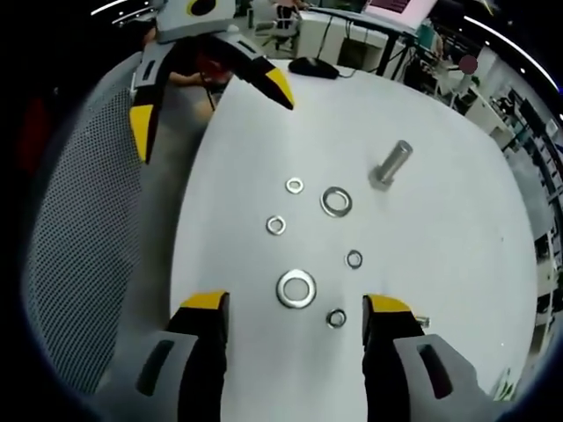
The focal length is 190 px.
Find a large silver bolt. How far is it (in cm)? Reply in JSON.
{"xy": [382, 175], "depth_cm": 19.0}
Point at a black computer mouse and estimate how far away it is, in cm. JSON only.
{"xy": [310, 66], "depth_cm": 30.1}
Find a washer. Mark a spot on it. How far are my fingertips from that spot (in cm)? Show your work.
Where the fingertips would meet: pixel (293, 300), depth ≈ 12.5 cm
Washer: pixel (294, 274), depth ≈ 16.1 cm
Ahead = object depth − fingertip depth = 16.1 − 12.5 = 3.6 cm
Right of the fingertips ≈ 0.1 cm
Down from the fingertips ≈ -0.9 cm
Total distance = √(ahead² + right² + down²) = √(3.6² + 0.1² + (-0.9)²) = 3.7 cm
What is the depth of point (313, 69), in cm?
30.3
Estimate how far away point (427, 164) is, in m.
0.236
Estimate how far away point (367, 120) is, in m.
0.261
